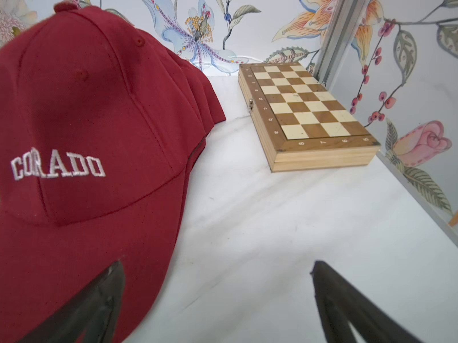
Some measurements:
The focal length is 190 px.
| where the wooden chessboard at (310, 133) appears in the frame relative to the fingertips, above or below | above |
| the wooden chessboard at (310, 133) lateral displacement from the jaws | 109 mm to the right |
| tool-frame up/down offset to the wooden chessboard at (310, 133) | 16 mm up |
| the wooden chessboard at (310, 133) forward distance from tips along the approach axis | 158 mm |
